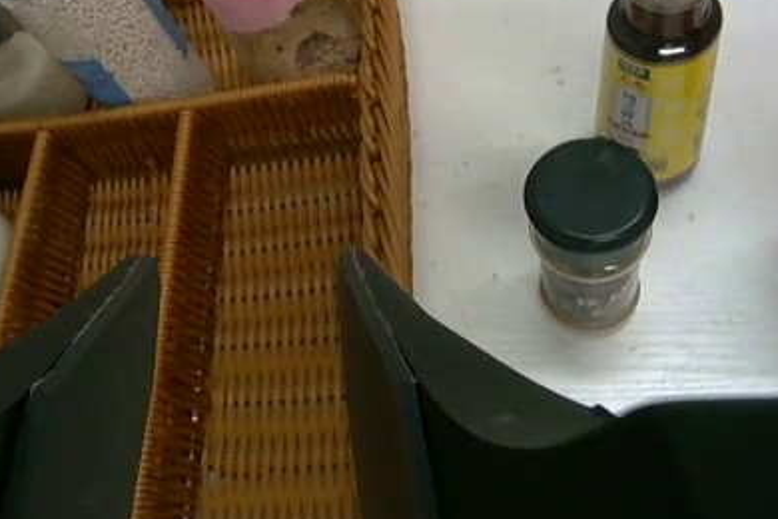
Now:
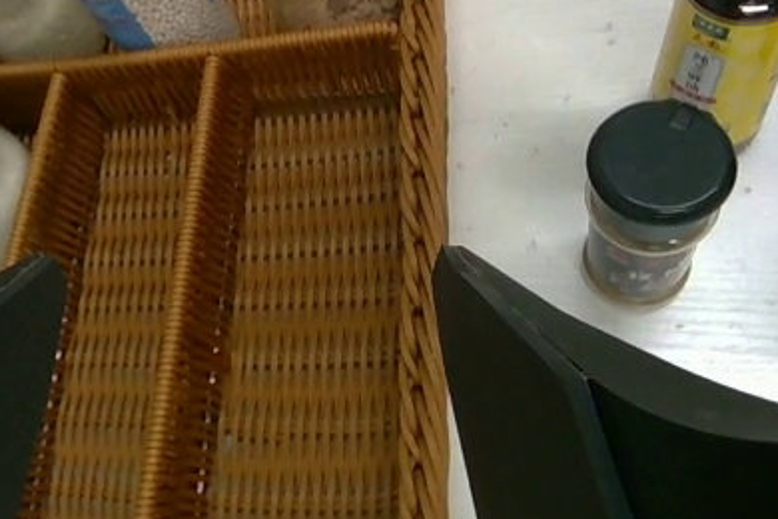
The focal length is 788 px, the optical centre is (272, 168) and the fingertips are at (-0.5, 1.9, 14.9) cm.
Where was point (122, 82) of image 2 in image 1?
[103, 137]
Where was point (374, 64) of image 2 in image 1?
[338, 112]
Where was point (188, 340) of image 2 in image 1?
[169, 380]
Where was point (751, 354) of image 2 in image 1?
[699, 372]
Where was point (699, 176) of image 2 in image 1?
[625, 206]
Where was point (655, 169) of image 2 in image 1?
[586, 201]
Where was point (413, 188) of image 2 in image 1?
[374, 228]
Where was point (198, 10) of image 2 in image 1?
[172, 67]
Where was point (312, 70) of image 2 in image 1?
[280, 120]
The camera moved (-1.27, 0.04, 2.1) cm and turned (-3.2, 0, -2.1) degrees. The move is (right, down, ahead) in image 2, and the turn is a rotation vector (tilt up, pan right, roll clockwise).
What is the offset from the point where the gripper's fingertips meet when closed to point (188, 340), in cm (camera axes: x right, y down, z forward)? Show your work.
In image 1: (169, 380)
Lens distortion: small
Corrected for the turn = (169, 380) rotated by (3.2, 0, 2.1) degrees = (164, 330)
Shift in x = 164 - 188 = -24 px
Pixels from centre = 164 - 272 = -108 px
Depth = (focal length · move right - pixels from centre · move ahead) / shift = (788 · (-1.27) - (-108) · 2.1) / (-24) = (-1000.76 - (-226.8)) / (-24) = -773.96 / (-24) = 32.2 cm
Right of the camera = (x - centre x) · depth / focal length = (188 - 272) · 32.2 / 788 = -3.4 cm
Down from the camera = (y - centre y) · depth / focal length = (340 - 168) · 32.2 / 788 = 7.0 cm
From the fingertips = (right, down, depth) - fingertips = (-3.4, 7.0, 32.2) - (-0.5, 1.9, 14.9) = (-2.9, 5.1, 17.3) cm
Between the fingers? no
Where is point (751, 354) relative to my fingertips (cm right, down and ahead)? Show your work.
In image 1: (699, 372)
Lens distortion: small
Corrected for the turn = (699, 372) rotated by (3.2, 0, 2.1) degrees = (686, 341)
Shift in x = 686 - 751 = -65 px
Pixels from centre = 686 - 272 = 414 px
Depth = (focal length · move right - pixels from centre · move ahead) / shift = (788 · (-1.27) - 414 · 2.1) / (-65) = (-1000.76 - 869.4) / (-65) = -1870.16 / (-65) = 28.8 cm
Right of the camera ≈ 17.7 cm
Down from the camera ≈ 6.9 cm
From the fingertips = (right, down, depth) - fingertips = (17.7, 6.9, 28.8) - (-0.5, 1.9, 14.9) = (18.2, 5.0, 13.9) cm
Between the fingers? no
